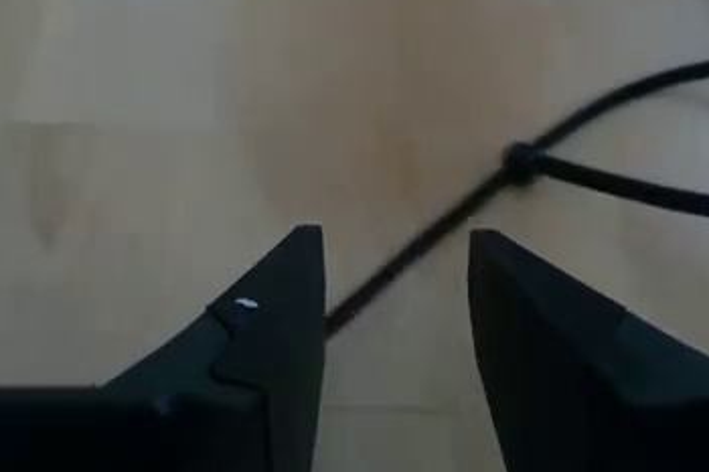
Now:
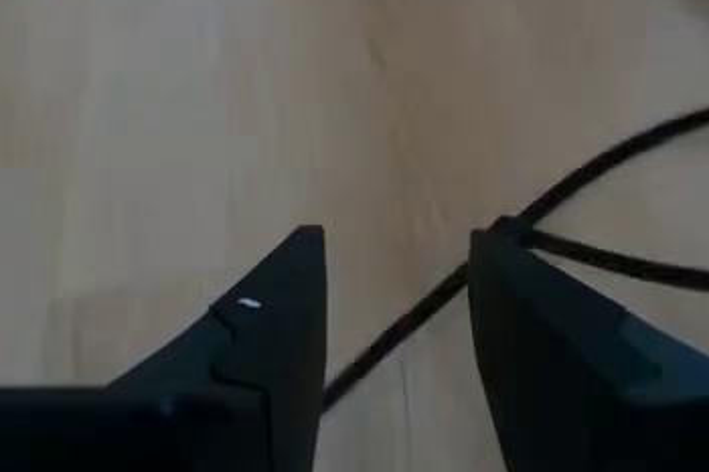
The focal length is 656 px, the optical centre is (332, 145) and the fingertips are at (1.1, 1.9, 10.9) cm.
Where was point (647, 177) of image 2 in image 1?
[646, 118]
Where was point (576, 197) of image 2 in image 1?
[582, 130]
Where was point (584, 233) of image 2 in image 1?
[590, 159]
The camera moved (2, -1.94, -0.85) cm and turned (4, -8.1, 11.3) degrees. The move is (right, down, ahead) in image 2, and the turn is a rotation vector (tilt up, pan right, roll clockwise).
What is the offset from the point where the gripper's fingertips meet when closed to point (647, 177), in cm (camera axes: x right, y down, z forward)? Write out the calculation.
Same point in image 1: (646, 118)
Lens distortion: small
With the camera's turn undone = (646, 118) rotated by (-4, 8.1, -11.3) degrees = (759, 88)
Parallax in x = 759 - 647 = 112 px
Pixels from centre = 759 - 332 = 427 px
Depth = (focal length · move right - pixels from centre · move ahead) / parallax = (656 · 2 - 427 · (-0.85)) / 112 = (1312 - (-362.95)) / 112 = 1674.95 / 112 = 15.0 cm
Right of the camera = (x - centre x) · depth / focal length = (647 - 332) · 15.0 / 656 = 7.2 cm
Down from the camera = (y - centre y) · depth / focal length = (177 - 145) · 15.0 / 656 = 0.7 cm
Offset = (right, down, depth) - fingertips = (7.2, 0.7, 15.0) - (1.1, 1.9, 10.9) = (6.1, -1.2, 4.1) cm
Between the fingers? no
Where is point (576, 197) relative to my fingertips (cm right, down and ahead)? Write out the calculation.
Same point in image 1: (582, 130)
Lens distortion: small
With the camera's turn undone = (582, 130) rotated by (-4, 8.1, -11.3) degrees = (690, 115)
Parallax in x = 690 - 576 = 114 px
Pixels from centre = 690 - 332 = 358 px
Depth = (focal length · move right - pixels from centre · move ahead) / parallax = (656 · 2 - 358 · (-0.85)) / 114 = (1312 - (-304.3)) / 114 = 1616.3 / 114 = 14.2 cm
Right of the camera = (x - centre x) · depth / focal length = (576 - 332) · 14.2 / 656 = 5.3 cm
Down from the camera = (y - centre y) · depth / focal length = (197 - 145) · 14.2 / 656 = 1.1 cm
Offset = (right, down, depth) - fingertips = (5.3, 1.1, 14.2) - (1.1, 1.9, 10.9) = (4.2, -0.8, 3.3) cm
Between the fingers? no
